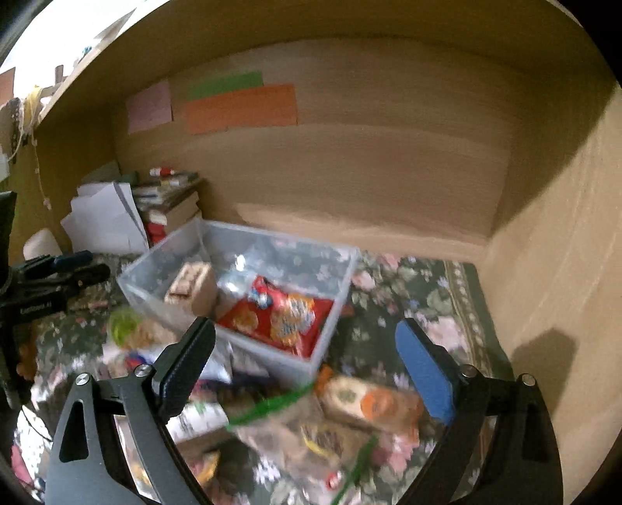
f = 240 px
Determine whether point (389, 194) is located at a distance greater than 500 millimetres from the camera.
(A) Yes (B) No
(B) No
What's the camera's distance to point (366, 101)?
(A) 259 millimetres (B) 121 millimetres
(A) 259 millimetres
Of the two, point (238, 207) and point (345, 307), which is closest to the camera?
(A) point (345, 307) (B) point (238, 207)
(A) point (345, 307)
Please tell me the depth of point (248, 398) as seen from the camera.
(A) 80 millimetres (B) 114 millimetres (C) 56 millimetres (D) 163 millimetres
(D) 163 millimetres
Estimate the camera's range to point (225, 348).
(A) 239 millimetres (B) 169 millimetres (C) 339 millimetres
(B) 169 millimetres
